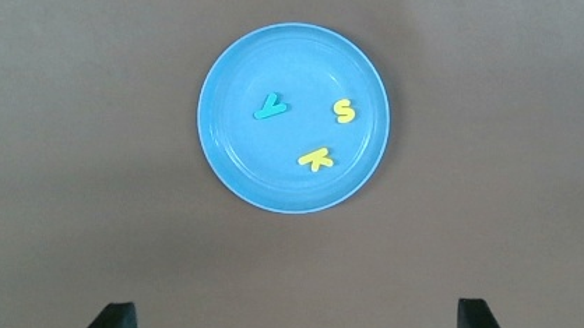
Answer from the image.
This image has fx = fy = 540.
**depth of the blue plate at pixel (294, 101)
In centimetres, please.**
57.5 cm

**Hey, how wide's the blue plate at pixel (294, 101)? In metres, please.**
0.198 m

